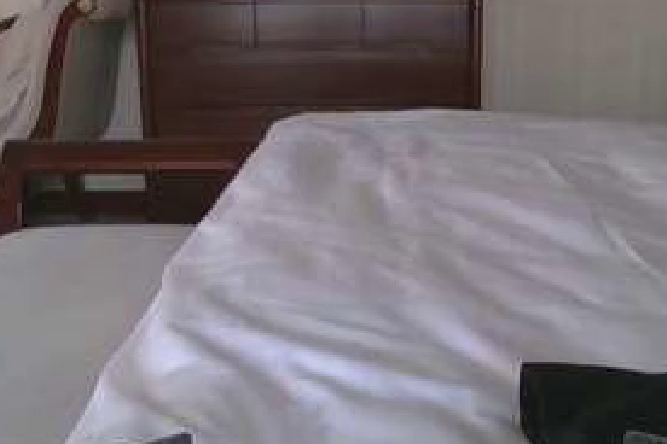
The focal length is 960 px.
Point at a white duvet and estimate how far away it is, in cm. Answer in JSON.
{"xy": [337, 336], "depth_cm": 65.8}
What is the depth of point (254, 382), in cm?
57.2
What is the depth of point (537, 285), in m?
0.775
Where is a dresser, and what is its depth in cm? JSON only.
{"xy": [240, 54], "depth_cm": 319.7}
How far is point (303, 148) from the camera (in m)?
1.464
